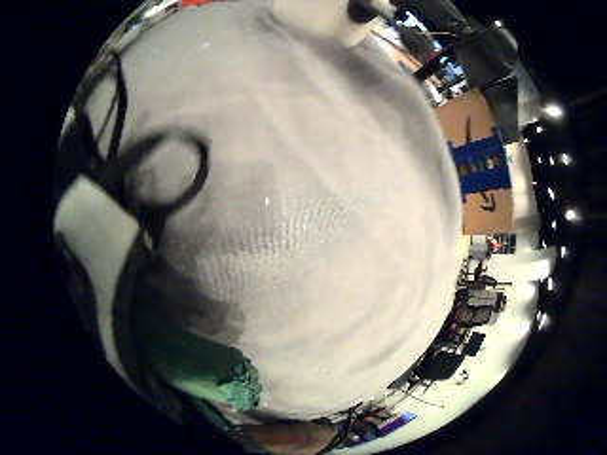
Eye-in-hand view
Q: distance between the surface at (x=387, y=254) and the surface at (x=374, y=272)?
A. 1.9cm
B. 3.3cm
=> B
I want to know how far the surface at (x=387, y=254) is from the camera.
A. 10.3cm
B. 27.4cm
C. 6.3cm
D. 16.8cm
=> D
At what distance from the camera does the surface at (x=374, y=272) appear?
A. 27.0cm
B. 8.6cm
C. 15.2cm
D. 47.8cm
=> C
In this picture, how far from the camera is the surface at (x=384, y=279)?
A. 62.8cm
B. 125.7cm
C. 31.4cm
D. 15.7cm
=> D
